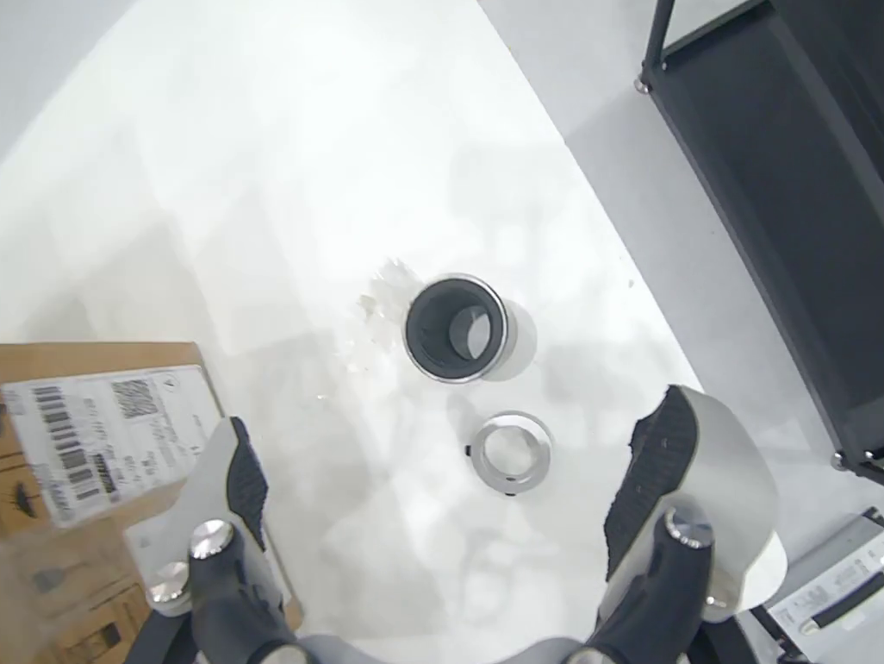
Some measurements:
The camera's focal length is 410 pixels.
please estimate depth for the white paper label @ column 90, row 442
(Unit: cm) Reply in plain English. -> The estimated depth of the white paper label @ column 90, row 442 from the camera is 21.5 centimetres.
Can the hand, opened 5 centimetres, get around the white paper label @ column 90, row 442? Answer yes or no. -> No.
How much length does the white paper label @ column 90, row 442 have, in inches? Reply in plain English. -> Measured along its longest side, the white paper label @ column 90, row 442 is about 4.8 inches.
